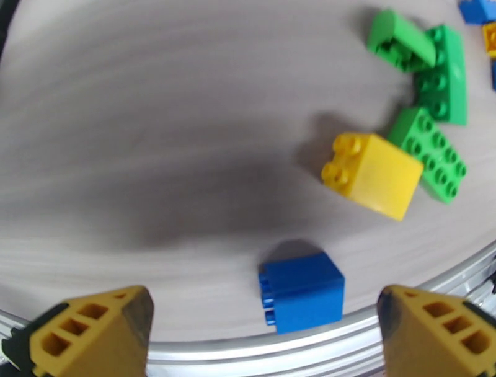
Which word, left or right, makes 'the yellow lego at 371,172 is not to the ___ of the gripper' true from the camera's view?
Left.
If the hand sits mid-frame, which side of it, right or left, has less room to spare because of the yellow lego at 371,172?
Right.
